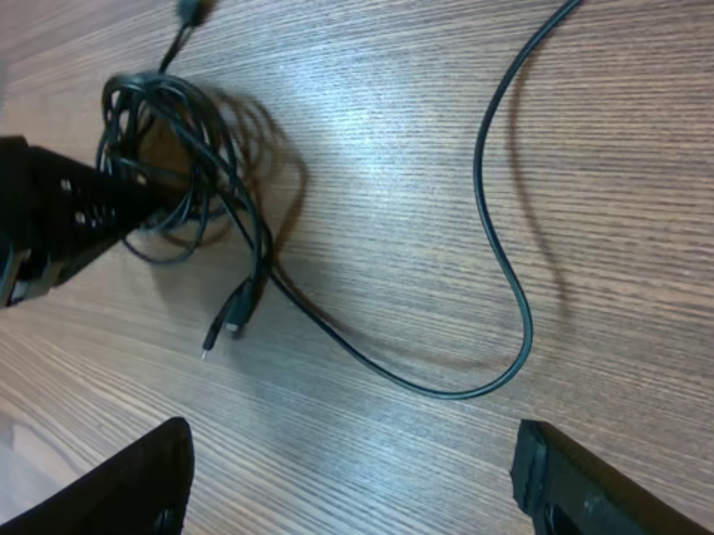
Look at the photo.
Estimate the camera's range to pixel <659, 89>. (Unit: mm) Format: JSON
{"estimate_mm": 166}
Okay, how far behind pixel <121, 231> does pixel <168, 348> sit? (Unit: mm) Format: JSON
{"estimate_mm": 61}
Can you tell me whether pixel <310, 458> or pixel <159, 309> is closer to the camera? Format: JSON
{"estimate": "pixel <310, 458>"}
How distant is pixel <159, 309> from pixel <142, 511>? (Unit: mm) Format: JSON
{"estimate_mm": 291}
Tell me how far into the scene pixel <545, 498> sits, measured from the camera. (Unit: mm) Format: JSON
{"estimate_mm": 84}
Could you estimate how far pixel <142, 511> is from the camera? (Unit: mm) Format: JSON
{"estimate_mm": 74}
